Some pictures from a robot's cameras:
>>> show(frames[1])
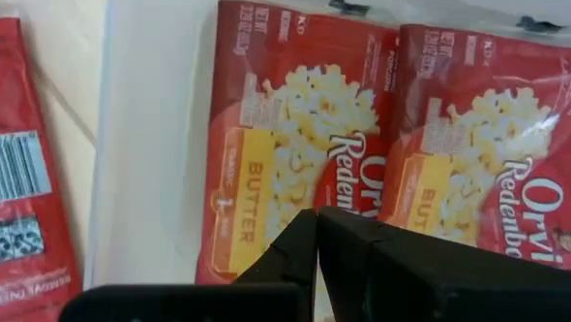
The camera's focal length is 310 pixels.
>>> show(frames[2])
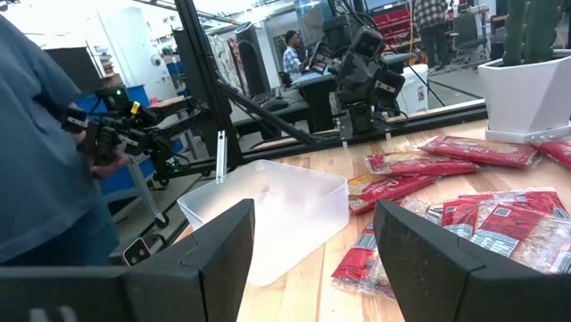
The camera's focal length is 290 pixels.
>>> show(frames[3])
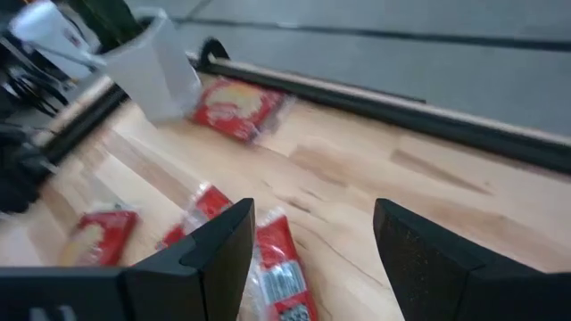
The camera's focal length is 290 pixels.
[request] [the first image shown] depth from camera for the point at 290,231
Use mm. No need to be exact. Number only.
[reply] 85
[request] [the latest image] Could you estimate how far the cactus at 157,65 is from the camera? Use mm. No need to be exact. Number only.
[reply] 444
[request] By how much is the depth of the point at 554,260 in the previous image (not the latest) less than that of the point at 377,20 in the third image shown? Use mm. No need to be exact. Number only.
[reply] 1777
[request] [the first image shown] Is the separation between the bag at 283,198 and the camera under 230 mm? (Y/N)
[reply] Y
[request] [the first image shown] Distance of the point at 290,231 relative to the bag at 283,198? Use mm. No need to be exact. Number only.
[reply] 52
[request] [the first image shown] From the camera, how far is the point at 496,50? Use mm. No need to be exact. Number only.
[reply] 135
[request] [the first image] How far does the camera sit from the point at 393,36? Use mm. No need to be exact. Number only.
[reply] 134
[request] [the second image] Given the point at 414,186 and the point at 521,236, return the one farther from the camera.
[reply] point at 414,186
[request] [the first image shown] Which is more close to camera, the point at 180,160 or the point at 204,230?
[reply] point at 204,230
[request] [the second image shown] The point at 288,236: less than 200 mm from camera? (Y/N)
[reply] N
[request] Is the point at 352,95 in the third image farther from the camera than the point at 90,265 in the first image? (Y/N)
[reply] Y
